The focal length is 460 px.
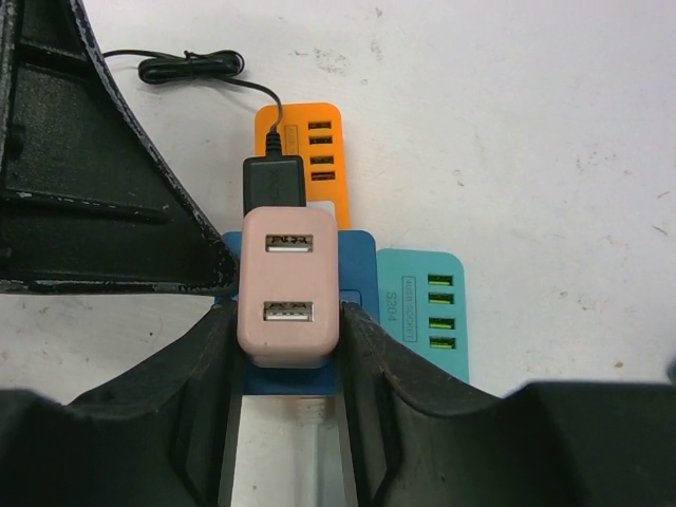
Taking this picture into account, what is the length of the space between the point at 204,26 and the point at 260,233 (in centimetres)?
25.3

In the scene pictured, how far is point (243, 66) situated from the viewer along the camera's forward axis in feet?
0.981

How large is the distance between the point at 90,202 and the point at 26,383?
16.4 centimetres

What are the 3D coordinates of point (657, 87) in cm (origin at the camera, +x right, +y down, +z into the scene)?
(21.5, -11.3, 32.7)

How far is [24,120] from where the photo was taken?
4.30 inches

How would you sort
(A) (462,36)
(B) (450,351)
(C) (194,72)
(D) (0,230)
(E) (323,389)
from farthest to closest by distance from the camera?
(A) (462,36), (C) (194,72), (B) (450,351), (E) (323,389), (D) (0,230)

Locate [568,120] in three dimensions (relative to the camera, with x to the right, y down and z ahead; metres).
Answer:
(0.150, -0.087, 0.312)

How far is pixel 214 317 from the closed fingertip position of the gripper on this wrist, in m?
0.032

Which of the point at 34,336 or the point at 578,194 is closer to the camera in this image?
the point at 34,336

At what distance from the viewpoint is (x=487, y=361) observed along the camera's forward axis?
0.256 meters

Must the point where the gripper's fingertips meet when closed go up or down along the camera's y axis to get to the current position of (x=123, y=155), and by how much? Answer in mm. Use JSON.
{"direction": "up", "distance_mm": 46}

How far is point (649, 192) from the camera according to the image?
30.0 cm

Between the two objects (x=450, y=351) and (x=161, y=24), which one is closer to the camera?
(x=450, y=351)

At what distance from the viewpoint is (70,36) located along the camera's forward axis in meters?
0.111

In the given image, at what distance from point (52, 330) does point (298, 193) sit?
0.530 feet

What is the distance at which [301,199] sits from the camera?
186 mm

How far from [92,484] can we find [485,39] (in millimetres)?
354

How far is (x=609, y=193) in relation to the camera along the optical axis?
11.71 inches

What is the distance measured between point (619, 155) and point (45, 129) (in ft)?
1.057

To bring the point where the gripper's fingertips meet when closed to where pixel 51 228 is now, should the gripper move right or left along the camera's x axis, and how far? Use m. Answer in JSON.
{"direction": "left", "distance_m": 0.060}

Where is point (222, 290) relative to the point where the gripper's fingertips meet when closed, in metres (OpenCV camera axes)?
(-0.023, -0.005, 0.007)

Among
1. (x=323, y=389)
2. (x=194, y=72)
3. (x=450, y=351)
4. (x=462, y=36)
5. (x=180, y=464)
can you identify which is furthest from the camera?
(x=462, y=36)

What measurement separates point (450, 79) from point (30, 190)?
0.895 ft

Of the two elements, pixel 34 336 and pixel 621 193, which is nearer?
pixel 34 336

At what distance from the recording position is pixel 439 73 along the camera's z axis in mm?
314

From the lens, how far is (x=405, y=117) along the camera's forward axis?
30.0cm

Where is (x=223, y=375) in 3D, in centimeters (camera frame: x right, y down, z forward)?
(-2.8, 3.0, 11.1)
